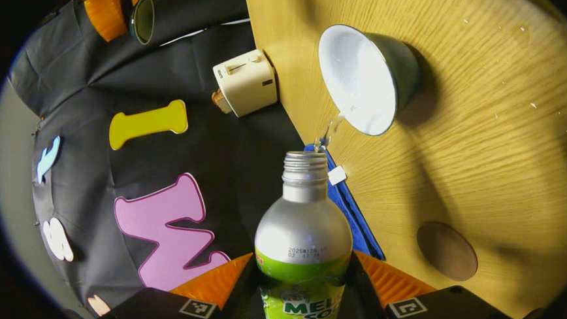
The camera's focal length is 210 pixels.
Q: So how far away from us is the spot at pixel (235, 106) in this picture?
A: Around 55.3 centimetres
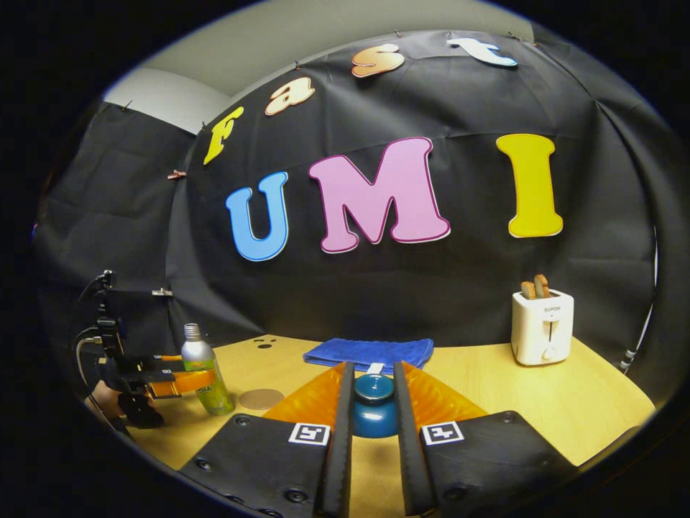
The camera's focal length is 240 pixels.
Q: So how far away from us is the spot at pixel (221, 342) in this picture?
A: Around 104.0 centimetres
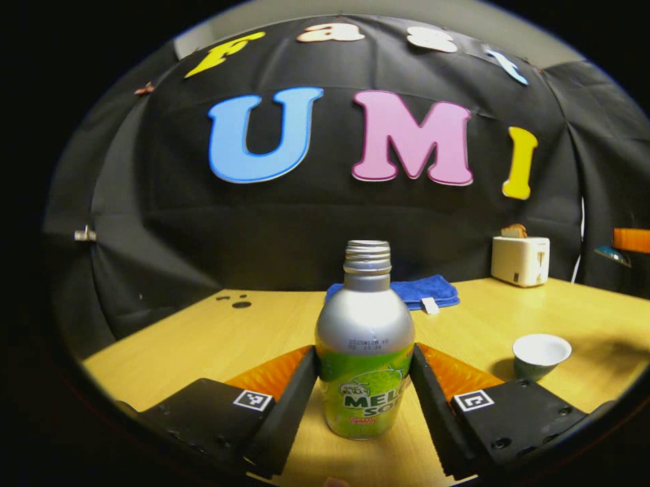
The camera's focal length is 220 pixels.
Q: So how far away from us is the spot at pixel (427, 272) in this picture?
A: Around 54.8 centimetres
